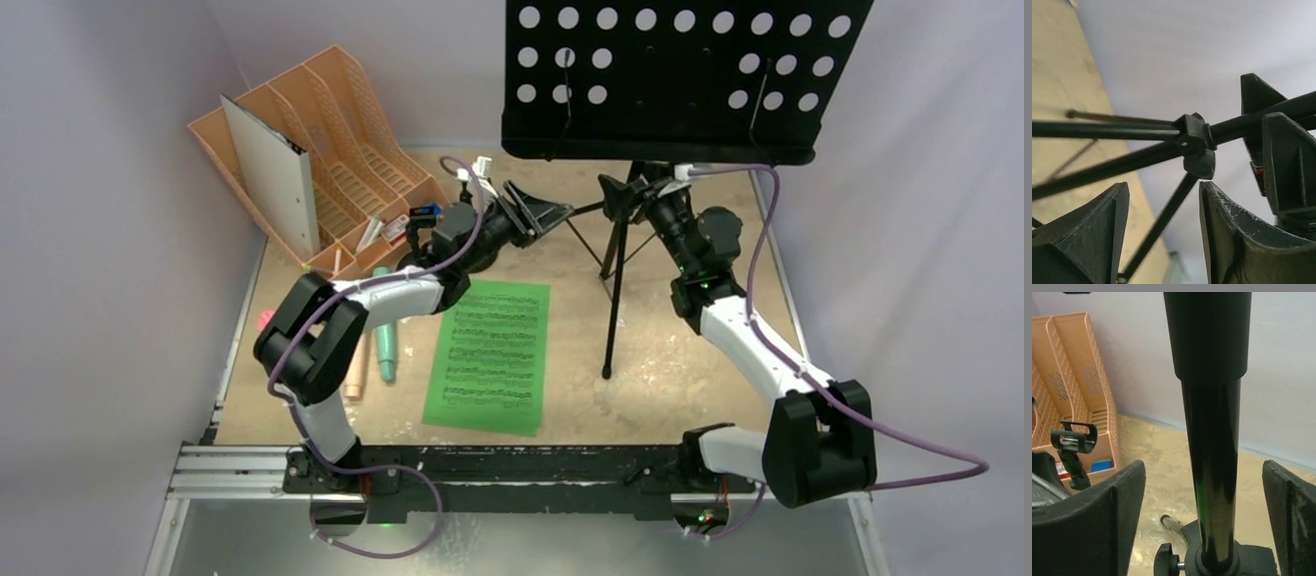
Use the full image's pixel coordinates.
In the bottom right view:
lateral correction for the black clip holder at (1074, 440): left
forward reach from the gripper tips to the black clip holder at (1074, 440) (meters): 0.13
